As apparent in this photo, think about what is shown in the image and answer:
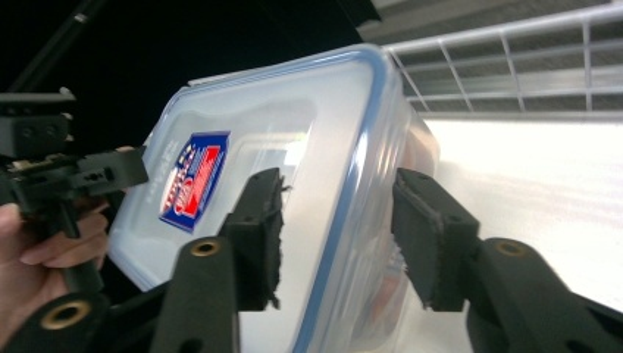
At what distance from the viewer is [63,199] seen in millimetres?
218

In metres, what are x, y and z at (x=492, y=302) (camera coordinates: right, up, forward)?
(0.036, -0.025, 0.062)

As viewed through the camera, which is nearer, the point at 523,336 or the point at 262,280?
the point at 523,336

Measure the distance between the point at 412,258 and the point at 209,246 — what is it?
0.183 feet

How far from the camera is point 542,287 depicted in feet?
0.19

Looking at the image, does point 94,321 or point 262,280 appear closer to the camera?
point 94,321

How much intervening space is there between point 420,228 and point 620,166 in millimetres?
132

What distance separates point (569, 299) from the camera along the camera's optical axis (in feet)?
0.18

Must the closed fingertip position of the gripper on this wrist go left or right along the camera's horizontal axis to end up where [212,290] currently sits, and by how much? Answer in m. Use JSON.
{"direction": "left", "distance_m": 0.027}

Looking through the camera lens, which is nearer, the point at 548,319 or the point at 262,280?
the point at 548,319

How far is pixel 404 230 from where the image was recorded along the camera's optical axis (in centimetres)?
9.5

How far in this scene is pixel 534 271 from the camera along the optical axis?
0.209 ft

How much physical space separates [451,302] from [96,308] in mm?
78

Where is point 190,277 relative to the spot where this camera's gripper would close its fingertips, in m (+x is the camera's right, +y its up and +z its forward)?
(-0.032, -0.013, -0.051)

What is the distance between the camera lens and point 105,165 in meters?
0.21

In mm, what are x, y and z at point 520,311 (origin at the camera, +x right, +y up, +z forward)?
(36, -23, 54)

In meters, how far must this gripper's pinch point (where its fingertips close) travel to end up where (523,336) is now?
0.07

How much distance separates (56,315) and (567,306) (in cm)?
8.9

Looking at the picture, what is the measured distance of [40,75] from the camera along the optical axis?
2.098 ft

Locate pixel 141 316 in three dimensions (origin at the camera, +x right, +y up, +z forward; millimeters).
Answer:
(-33, -28, 63)

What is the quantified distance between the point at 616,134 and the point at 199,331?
200 millimetres

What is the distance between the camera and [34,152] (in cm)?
24.4

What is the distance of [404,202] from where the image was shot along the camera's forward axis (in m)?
0.09
